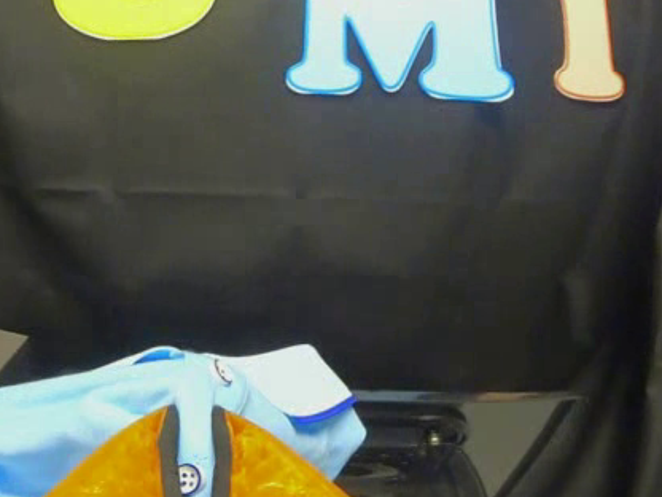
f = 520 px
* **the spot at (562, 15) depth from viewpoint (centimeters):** 75.4
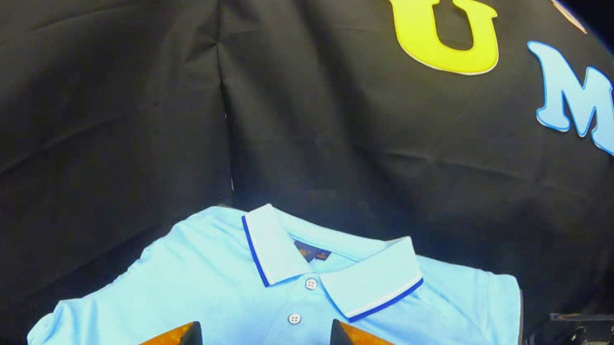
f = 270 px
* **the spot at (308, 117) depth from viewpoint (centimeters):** 76.2
